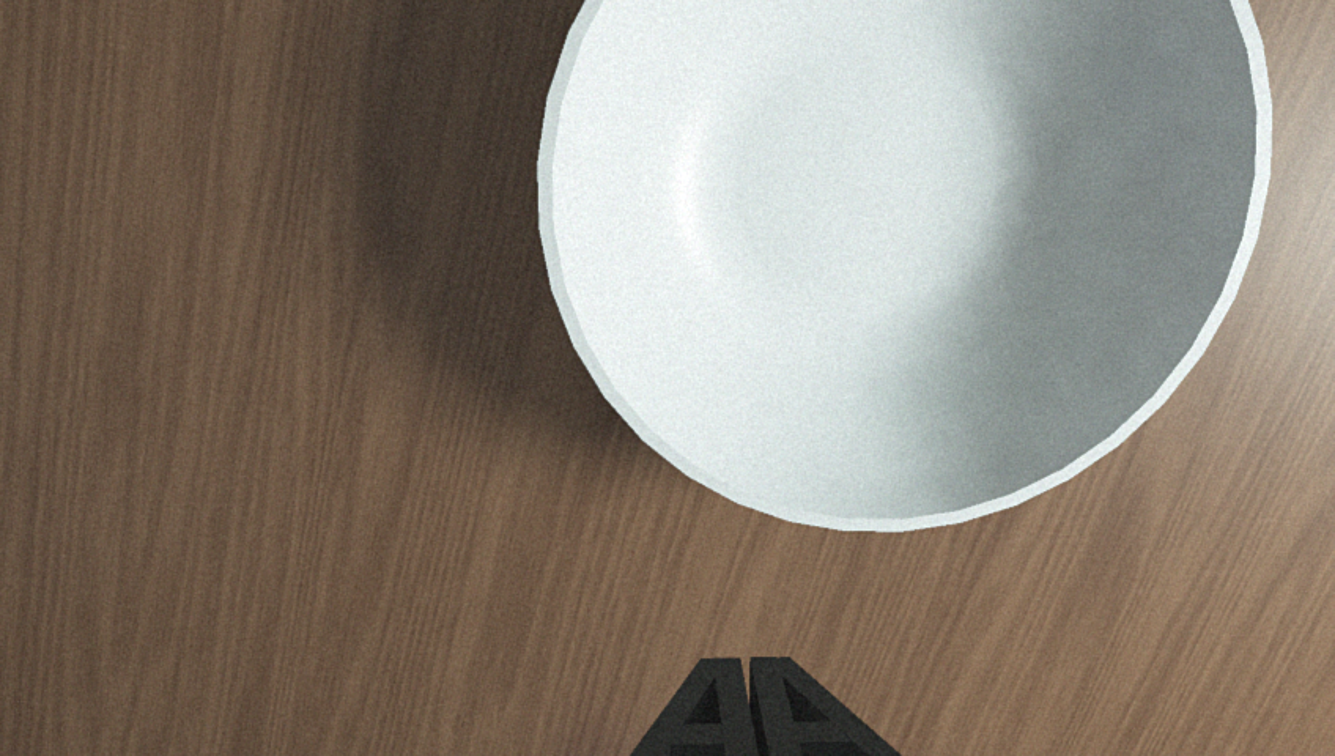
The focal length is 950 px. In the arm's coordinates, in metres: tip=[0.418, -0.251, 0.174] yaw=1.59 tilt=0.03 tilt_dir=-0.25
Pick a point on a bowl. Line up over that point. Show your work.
Bowl: at (899, 235)
Spot straight below the gripper: (700, 379)
Offset right in the picture: about 0.049 m
Offset up in the picture: about 0.031 m
Picture right, in the arm's axes = (cos(yaw), sin(yaw)) = (cos(1.59), sin(1.59)) = (-0.019, 1.000)
Picture up, in the arm's axes = (-sin(yaw), cos(yaw)) = (-1.000, -0.019)
Move = offset right * picture right + offset up * picture up = 0.049 * (-0.019, 1.000) + 0.031 * (-1.000, -0.019) = (-0.032, 0.048) m
Target = tip + move = (0.418, -0.251) + (-0.032, 0.048) = (0.386, -0.203) m
Distance to move = sqrt((-0.032)^2 + 0.048^2) = 0.058 m
Lined up before moving (within 0.02 m)? 0.058 >= 0.02, so no
